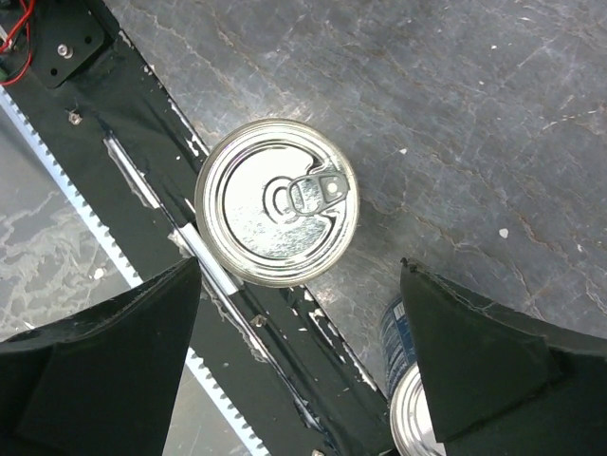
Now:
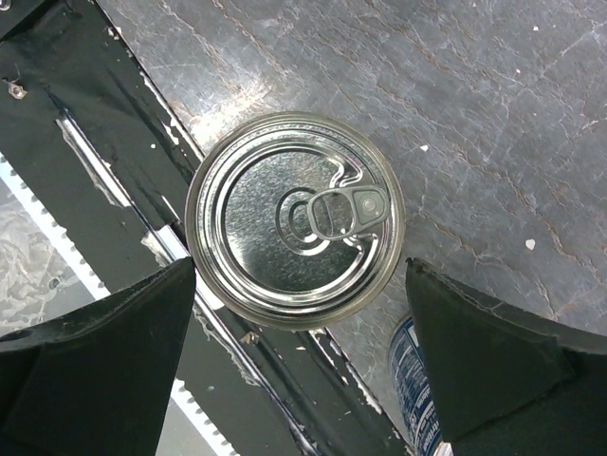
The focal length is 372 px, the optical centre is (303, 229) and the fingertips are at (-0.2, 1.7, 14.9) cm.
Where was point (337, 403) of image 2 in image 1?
[336, 380]
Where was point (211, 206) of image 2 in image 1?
[214, 193]
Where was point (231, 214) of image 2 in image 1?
[229, 198]
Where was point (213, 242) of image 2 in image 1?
[216, 221]
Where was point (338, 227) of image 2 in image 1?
[310, 206]
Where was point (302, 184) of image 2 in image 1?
[281, 174]
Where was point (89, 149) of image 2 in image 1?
[128, 162]
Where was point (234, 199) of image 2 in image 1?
[231, 187]
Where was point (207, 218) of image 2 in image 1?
[211, 203]
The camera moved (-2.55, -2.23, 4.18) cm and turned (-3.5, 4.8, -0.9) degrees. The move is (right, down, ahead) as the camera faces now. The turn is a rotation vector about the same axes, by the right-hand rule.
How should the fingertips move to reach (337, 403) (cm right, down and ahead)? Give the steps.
Same point in image 1: (336, 380)
Lens distortion: small
With the camera's turn undone = (336, 380) rotated by (3.5, -4.8, 0.9) degrees = (302, 354)
Parallax in y = 354 - 403 = -49 px
Pixels from centre = 354 - 229 = 125 px
Depth = (focal length * move down - pixels from centre * move ahead) / parallax = (372 * (-2.23) - 125 * 4.18) / (-49) = (-829.56 - 522.5) / (-49) = -1352.06 / (-49) = 27.6 cm
Right of the camera = (x - centre x) * depth / focal length = (337 - 303) * 27.6 / 372 = 2.5 cm
Down from the camera = (y - centre y) * depth / focal length = (403 - 229) * 27.6 / 372 = 12.9 cm
Offset = (right, down, depth) - fingertips = (2.5, 12.9, 27.6) - (-0.2, 1.7, 14.9) = (2.7, 11.2, 12.7) cm
Would the fingertips close on that exact spot? no
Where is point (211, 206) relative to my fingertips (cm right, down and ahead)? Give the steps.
Same point in image 1: (214, 193)
Lens distortion: small
With the camera's turn undone = (214, 193) rotated by (3.5, -4.8, 0.9) degrees = (180, 167)
Parallax in y = 167 - 206 = -39 px
Pixels from centre = 167 - 229 = -62 px
Depth = (focal length * move down - pixels from centre * move ahead) / parallax = (372 * (-2.23) - (-62) * 4.18) / (-39) = (-829.56 - (-259.16)) / (-39) = -570.4 / (-39) = 14.6 cm
Right of the camera = (x - centre x) * depth / focal length = (211 - 303) * 14.6 / 372 = -3.6 cm
Down from the camera = (y - centre y) * depth / focal length = (206 - 229) * 14.6 / 372 = -0.9 cm
Offset = (right, down, depth) - fingertips = (-3.6, -0.9, 14.6) - (-0.2, 1.7, 14.9) = (-3.4, -2.6, -0.3) cm
Would the fingertips close on that exact spot? no
